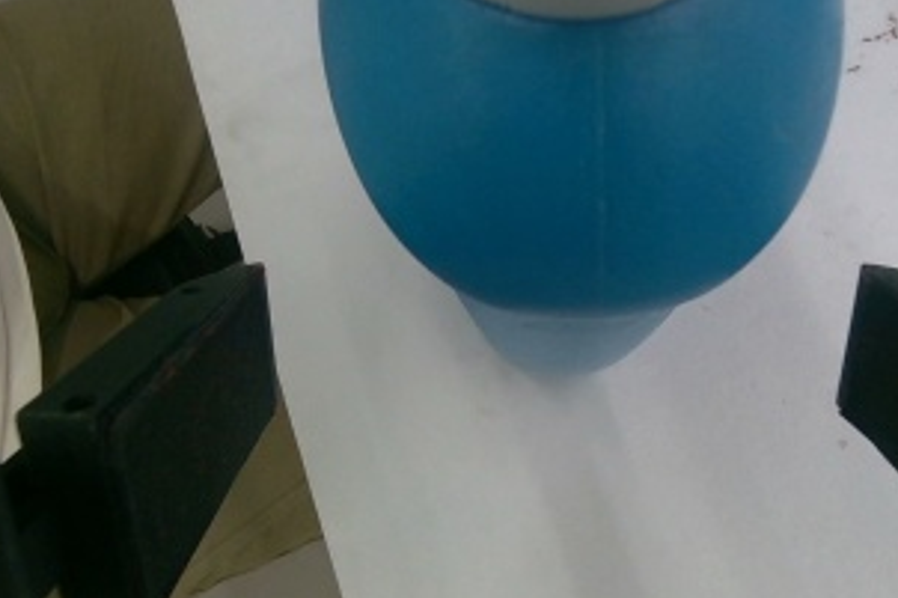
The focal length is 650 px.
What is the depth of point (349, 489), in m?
0.212
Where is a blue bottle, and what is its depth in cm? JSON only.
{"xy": [581, 126], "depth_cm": 5.1}
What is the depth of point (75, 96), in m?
0.370
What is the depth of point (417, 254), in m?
0.064
